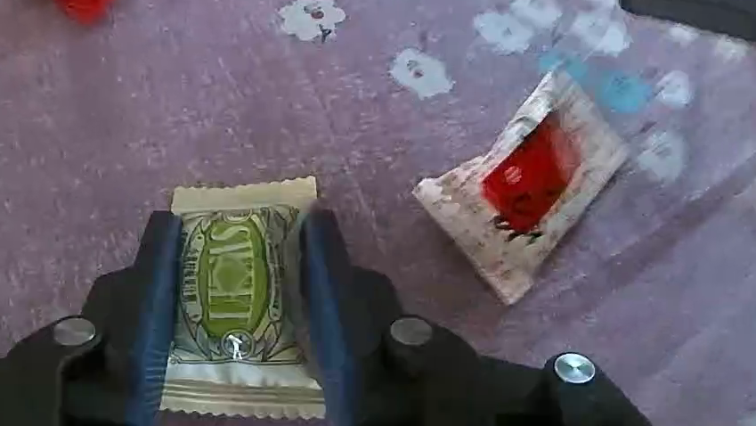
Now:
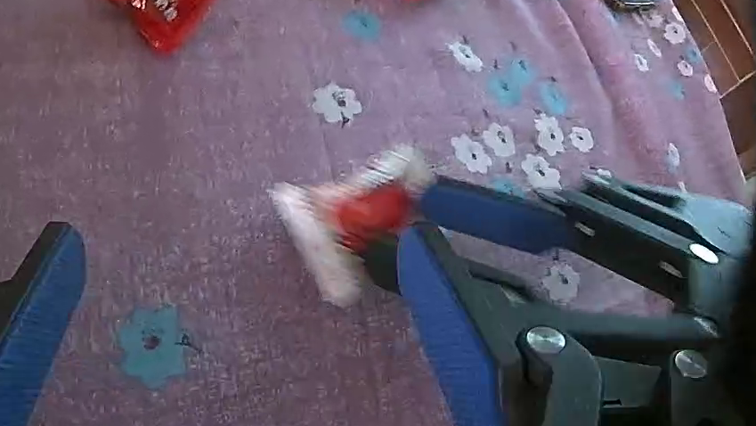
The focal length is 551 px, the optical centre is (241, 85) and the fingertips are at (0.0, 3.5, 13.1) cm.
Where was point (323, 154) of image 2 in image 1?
[303, 80]
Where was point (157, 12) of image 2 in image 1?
out of view
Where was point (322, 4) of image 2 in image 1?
out of view
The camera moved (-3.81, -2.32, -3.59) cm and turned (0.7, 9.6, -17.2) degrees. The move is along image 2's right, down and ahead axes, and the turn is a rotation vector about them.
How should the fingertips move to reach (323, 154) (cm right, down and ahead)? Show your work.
Same point in image 1: (303, 80)
Lens distortion: small
Without the rotation = (303, 80) rotated by (-0.7, -9.6, 17.2) degrees = (209, 91)
Disparity in x = 209 - 323 = -114 px
Pixels from centre = 209 - 241 = -32 px
Depth = (focal length * move right - pixels from centre * move ahead) / disparity = (551 * (-3.81) - (-32) * (-3.59)) / (-114) = (-2099.31 - 114.88) / (-114) = -2214.19 / (-114) = 19.4 cm
Right of the camera = (x - centre x) * depth / focal length = (323 - 241) * 19.4 / 551 = 2.9 cm
Down from the camera = (y - centre y) * depth / focal length = (154 - 85) * 19.4 / 551 = 2.4 cm
Offset = (right, down, depth) - fingertips = (2.9, 2.4, 19.4) - (0.0, 3.5, 13.1) = (2.9, -1.1, 6.3) cm
Between the fingers? no
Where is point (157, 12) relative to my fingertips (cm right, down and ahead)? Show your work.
Same point in image 1: out of view, so can't triangulate
Depth by eye: about 18.9 cm
Right of the camera = (x - centre x) * depth / focal length = (157 - 241) * 18.9 / 551 = -2.9 cm
Down from the camera = (y - centre y) * depth / focal length = (12 - 85) * 18.9 / 551 = -2.5 cm
Offset = (right, down, depth) - fingertips = (-2.9, -2.5, 18.9) - (0.0, 3.5, 13.1) = (-2.9, -6.0, 5.8) cm
Between the fingers? no
